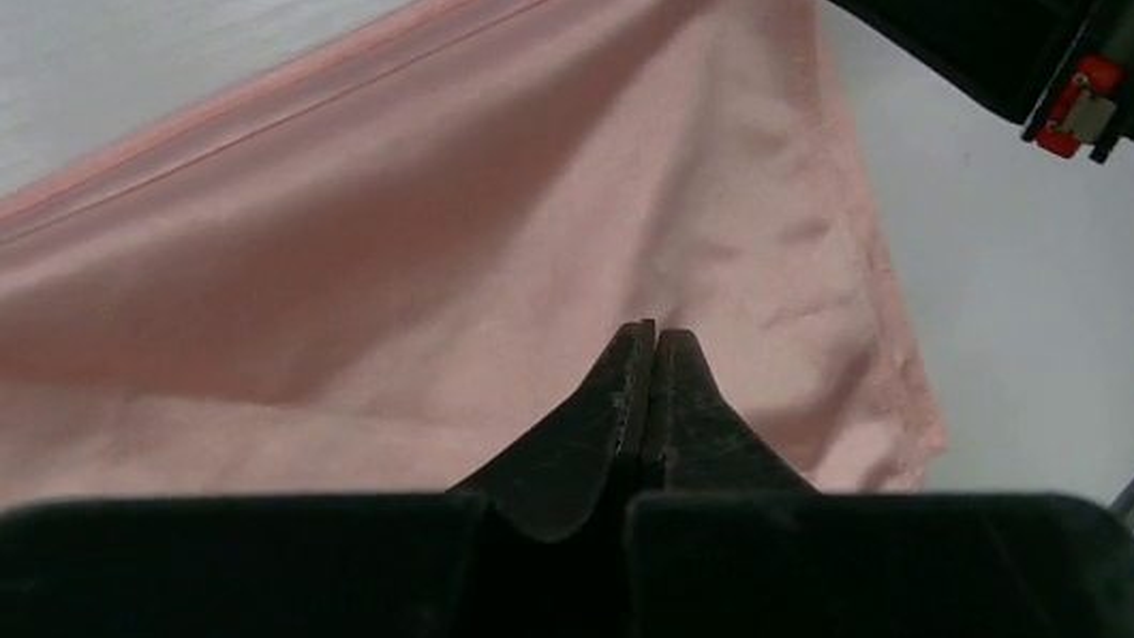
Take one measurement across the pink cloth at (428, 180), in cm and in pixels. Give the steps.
Real size ≈ 22.7 cm
Opposite edges: (36, 187), (864, 173)
Size in pixels = √((864 - 36)² + (187 - 173)²) = 828 px
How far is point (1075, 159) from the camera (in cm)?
36.9
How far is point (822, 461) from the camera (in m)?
0.304
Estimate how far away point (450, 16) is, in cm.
19.9
